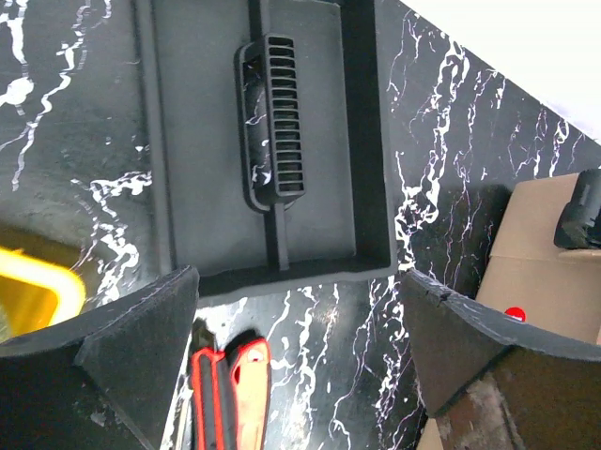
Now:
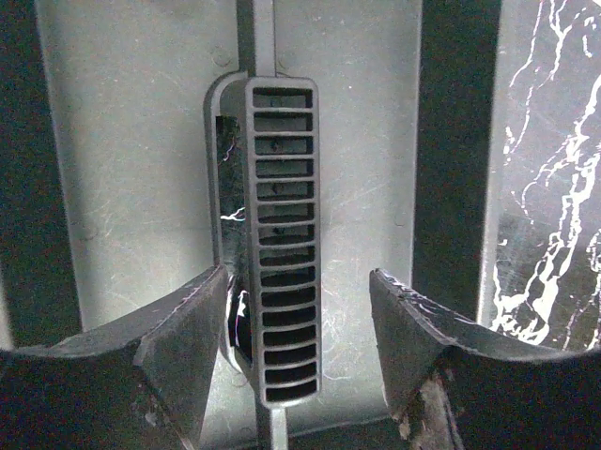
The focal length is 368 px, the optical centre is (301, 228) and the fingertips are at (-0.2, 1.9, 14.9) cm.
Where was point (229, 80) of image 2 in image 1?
[248, 45]
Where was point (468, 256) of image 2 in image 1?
[379, 148]
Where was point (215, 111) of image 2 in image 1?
[242, 59]
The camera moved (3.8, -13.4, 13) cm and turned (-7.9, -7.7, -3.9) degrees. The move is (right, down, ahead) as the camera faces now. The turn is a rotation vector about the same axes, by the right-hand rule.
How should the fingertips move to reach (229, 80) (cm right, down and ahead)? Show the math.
Match in image 1: (248, 45)
Lens distortion: small
Corrected for the turn = (248, 45) rotated by (7.9, 7.7, 3.9) degrees = (311, -23)
Shift in y = -23 - 80 = -103 px
Pixels from centre = -23 - 228 = -251 px
Depth = (focal length * move down - pixels from centre * move ahead) / shift = (368 * (-13.4) - (-251) * 13) / (-103) = (-4931.2 - (-3263)) / (-103) = -1668.2 / (-103) = 16.2 cm
Right of the camera = (x - centre x) * depth / focal length = (229 - 301) * 16.2 / 368 = -3.2 cm
Down from the camera = (y - centre y) * depth / focal length = (80 - 228) * 16.2 / 368 = -6.5 cm
From the fingertips = (right, down, depth) - fingertips = (-3.2, -6.5, 16.2) - (-0.2, 1.9, 14.9) = (-3.0, -8.4, 1.3) cm
Would closing now pinch that exact spot? no
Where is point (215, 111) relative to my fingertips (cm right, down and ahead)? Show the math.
Match in image 1: (242, 59)
Lens distortion: small
Corrected for the turn = (242, 59) rotated by (7.9, 7.7, 3.9) degrees = (304, -7)
Shift in y = -7 - 111 = -118 px
Pixels from centre = -7 - 228 = -235 px
Depth = (focal length * move down - pixels from centre * move ahead) / shift = (368 * (-13.4) - (-235) * 13) / (-118) = (-4931.2 - (-3055)) / (-118) = -1876.2 / (-118) = 15.9 cm
Right of the camera = (x - centre x) * depth / focal length = (215 - 301) * 15.9 / 368 = -3.7 cm
Down from the camera = (y - centre y) * depth / focal length = (111 - 228) * 15.9 / 368 = -5.1 cm
From the fingertips = (right, down, depth) - fingertips = (-3.7, -5.1, 15.9) - (-0.2, 1.9, 14.9) = (-3.5, -7.0, 1.0) cm
Would closing now pinch that exact spot? no
